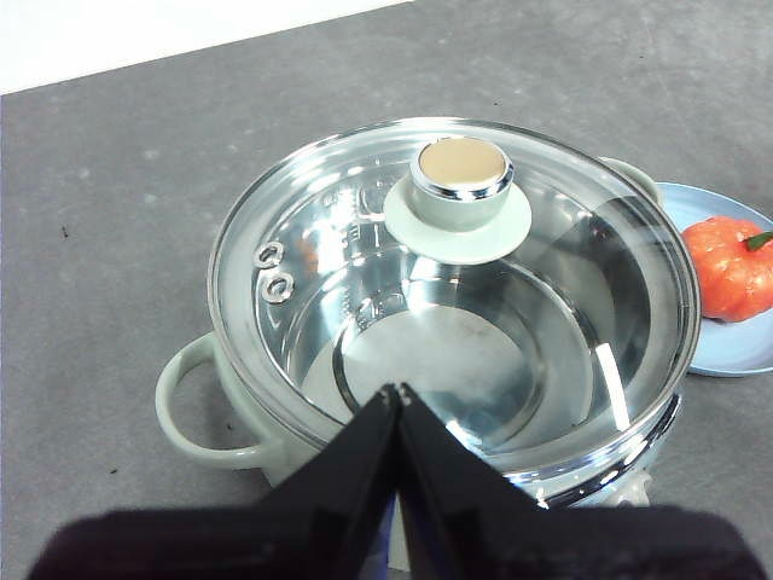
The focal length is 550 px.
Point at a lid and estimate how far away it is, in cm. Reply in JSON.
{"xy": [546, 347], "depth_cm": 35.6}
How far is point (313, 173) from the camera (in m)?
0.327
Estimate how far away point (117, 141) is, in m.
0.579
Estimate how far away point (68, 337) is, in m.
0.416
